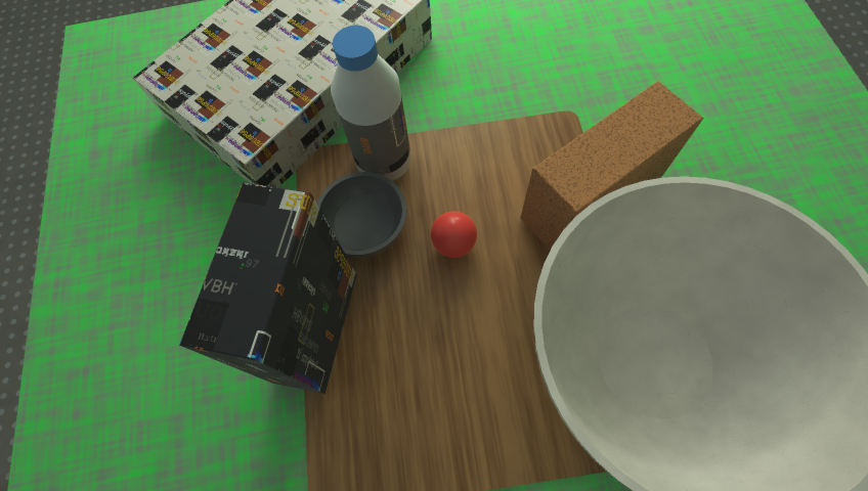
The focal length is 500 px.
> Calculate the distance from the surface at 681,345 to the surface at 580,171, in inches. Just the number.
6.5
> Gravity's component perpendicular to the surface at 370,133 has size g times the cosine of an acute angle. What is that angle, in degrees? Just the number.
90
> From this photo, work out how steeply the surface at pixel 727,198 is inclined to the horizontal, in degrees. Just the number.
81
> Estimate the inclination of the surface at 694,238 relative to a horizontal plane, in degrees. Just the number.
59
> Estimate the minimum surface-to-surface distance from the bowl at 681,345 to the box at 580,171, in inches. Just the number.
0.3
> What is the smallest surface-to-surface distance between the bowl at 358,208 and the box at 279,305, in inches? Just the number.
0.3
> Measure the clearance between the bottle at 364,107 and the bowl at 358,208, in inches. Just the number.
0.2
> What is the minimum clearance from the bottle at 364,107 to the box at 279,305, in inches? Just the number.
3.7
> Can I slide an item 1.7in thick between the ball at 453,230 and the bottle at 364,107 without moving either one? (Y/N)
Y
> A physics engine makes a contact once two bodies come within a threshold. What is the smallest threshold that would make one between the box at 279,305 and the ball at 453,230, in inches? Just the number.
2.8
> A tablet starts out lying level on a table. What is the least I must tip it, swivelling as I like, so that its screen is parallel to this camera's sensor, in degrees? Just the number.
23
